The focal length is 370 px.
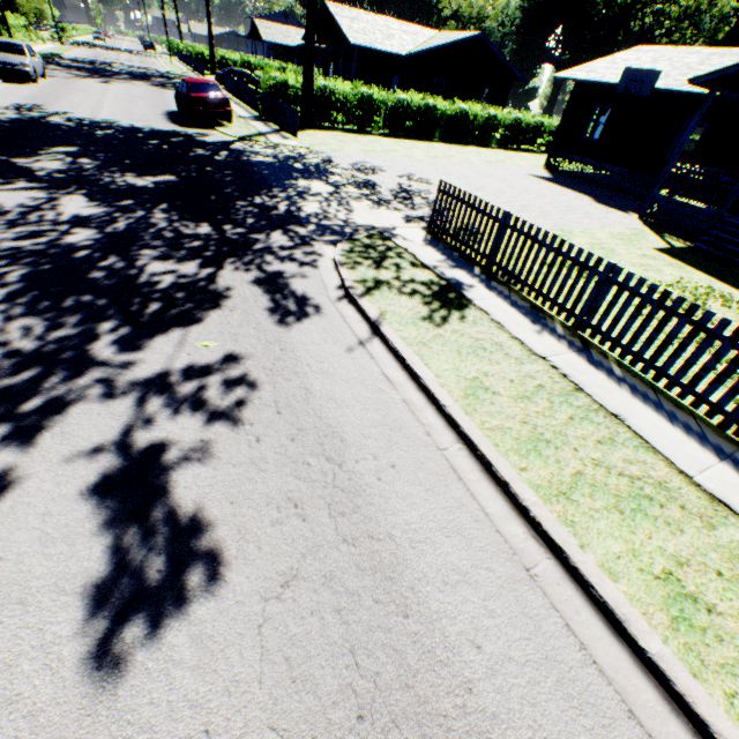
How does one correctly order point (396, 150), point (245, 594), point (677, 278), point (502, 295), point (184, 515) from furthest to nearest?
point (396, 150) → point (677, 278) → point (502, 295) → point (184, 515) → point (245, 594)

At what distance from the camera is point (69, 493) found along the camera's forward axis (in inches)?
120

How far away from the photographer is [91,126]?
45.2 feet

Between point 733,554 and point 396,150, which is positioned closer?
point 733,554

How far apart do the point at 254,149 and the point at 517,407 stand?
49.7 feet

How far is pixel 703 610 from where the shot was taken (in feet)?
9.78

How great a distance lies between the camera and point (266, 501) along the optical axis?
128 inches

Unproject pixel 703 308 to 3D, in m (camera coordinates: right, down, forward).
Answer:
(7.56, -1.37, 8.35)

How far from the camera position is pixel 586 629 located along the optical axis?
2.85m

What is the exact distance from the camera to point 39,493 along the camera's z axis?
3.02 m

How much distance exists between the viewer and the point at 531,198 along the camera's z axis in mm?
15547

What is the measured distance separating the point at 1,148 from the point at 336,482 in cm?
1375

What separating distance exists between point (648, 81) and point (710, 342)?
19575 mm

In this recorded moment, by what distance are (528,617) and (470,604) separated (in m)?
0.45

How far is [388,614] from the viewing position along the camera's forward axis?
107 inches

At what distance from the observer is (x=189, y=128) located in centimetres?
1641

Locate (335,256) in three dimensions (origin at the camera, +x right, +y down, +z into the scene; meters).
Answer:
(-0.68, -2.26, 7.43)

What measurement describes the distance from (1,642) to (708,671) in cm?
473

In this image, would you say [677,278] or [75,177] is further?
[677,278]

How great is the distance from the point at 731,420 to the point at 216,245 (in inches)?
342

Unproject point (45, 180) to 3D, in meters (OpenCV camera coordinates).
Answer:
(-7.58, -4.42, 8.65)

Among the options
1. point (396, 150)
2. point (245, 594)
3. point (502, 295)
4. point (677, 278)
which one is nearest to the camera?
point (245, 594)

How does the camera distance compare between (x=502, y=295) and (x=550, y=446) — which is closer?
(x=550, y=446)
